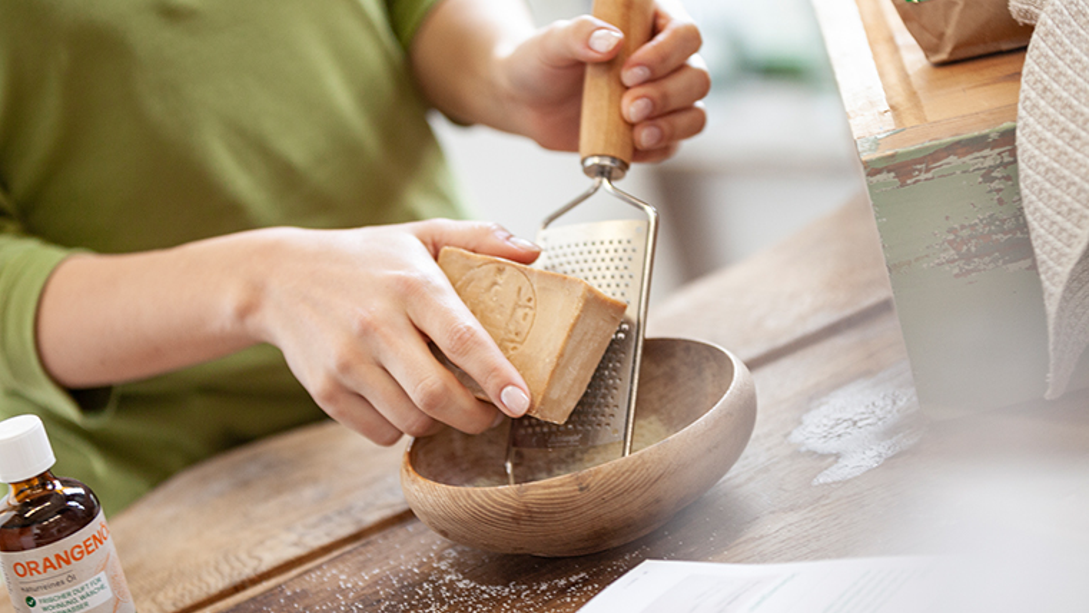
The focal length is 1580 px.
Prompt: farther from camera: the wooden bowl seen at x=601, y=491 or the hand grater seen at x=606, y=237?
Response: the hand grater

Prompt: Report the longest visible dimension of the wooden bowl seen at x=601, y=491. Give it in cm.
Response: 13.7 cm

